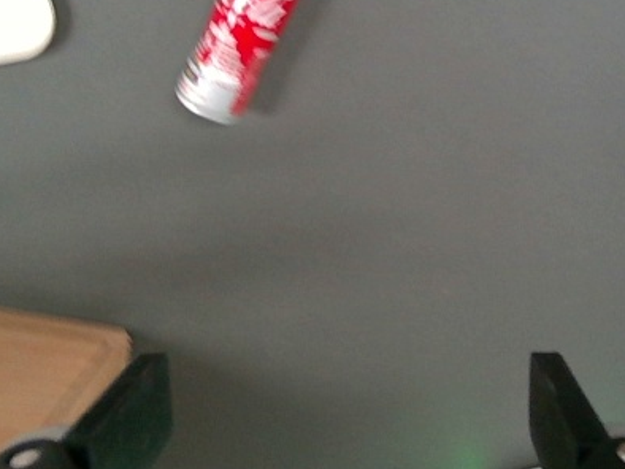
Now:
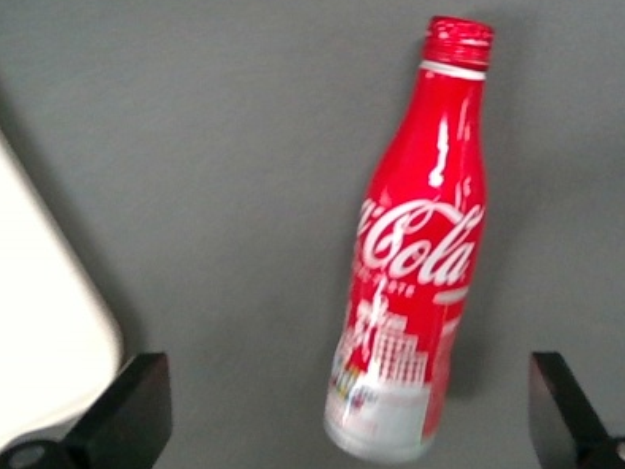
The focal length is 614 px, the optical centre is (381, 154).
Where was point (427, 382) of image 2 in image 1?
[241, 81]
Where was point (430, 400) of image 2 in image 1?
[241, 93]
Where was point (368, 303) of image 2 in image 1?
[216, 24]
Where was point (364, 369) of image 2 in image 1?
[205, 61]
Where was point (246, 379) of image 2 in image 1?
[133, 68]
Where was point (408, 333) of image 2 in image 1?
[236, 48]
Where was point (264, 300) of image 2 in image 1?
[156, 21]
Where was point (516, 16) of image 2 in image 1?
out of view
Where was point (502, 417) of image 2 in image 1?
[282, 131]
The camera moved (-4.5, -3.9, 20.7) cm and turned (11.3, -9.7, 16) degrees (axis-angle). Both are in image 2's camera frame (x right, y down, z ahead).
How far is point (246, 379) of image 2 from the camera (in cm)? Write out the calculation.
Same point in image 1: (133, 68)
Lens distortion: small
Corrected for the turn = (133, 68) rotated by (-11.3, 9.7, -16) degrees = (249, 244)
Disparity in y = 244 - 379 = -135 px
Pixels from centre = 244 - 154 = 90 px
Depth = (focal length · move down - pixels from centre · move ahead) / disparity = (614 · (-3.9) - 90 · 20.7) / (-135) = (-2394.6 - 1863) / (-135) = -4257.6 / (-135) = 31.5 cm
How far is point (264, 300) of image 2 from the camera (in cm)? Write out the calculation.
Same point in image 1: (156, 21)
Lens distortion: small
Corrected for the turn = (156, 21) rotated by (-11.3, 9.7, -16) degrees = (260, 195)
Disparity in y = 195 - 300 = -105 px
Pixels from centre = 195 - 154 = 41 px
Depth = (focal length · move down - pixels from centre · move ahead) / disparity = (614 · (-3.9) - 41 · 20.7) / (-105) = (-2394.6 - 848.7) / (-105) = -3243.3 / (-105) = 30.9 cm
